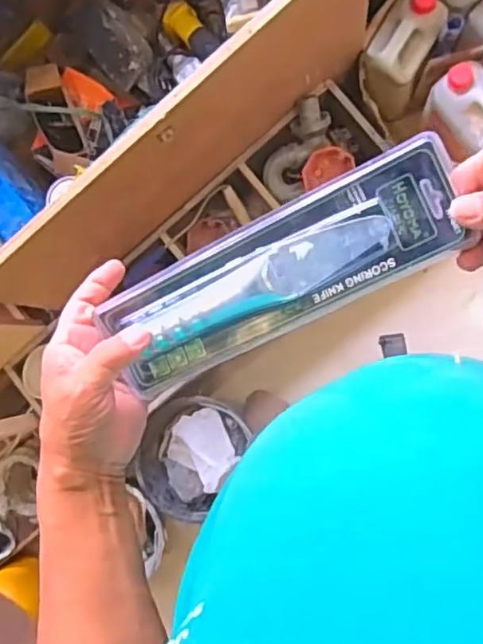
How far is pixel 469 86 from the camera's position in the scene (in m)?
1.162

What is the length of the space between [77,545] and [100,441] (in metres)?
0.073

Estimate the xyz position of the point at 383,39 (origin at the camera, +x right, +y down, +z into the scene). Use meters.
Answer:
(0.275, -0.545, 1.205)

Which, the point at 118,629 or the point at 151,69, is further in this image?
the point at 151,69

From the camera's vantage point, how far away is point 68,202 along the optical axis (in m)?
0.923

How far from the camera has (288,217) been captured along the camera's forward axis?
1.393 ft

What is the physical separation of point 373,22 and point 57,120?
2.249 feet

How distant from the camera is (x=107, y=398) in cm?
41.9

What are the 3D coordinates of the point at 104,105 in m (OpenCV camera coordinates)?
(-0.298, -0.469, 1.349)

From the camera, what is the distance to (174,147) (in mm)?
993

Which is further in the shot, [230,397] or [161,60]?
[230,397]

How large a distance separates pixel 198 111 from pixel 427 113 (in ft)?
1.796

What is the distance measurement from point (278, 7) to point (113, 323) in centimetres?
63.5

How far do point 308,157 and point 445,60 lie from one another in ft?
1.119

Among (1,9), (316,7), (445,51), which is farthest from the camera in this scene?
(445,51)

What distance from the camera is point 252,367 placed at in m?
1.498

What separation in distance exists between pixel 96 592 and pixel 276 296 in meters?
0.239

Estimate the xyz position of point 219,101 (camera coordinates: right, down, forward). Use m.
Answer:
(-0.035, -0.348, 0.983)

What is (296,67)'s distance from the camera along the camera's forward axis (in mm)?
1077

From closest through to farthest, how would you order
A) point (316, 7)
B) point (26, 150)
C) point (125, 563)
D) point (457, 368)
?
point (457, 368)
point (125, 563)
point (316, 7)
point (26, 150)

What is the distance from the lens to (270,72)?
1.028 meters

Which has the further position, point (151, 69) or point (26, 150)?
point (26, 150)

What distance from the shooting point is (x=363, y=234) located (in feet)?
1.343
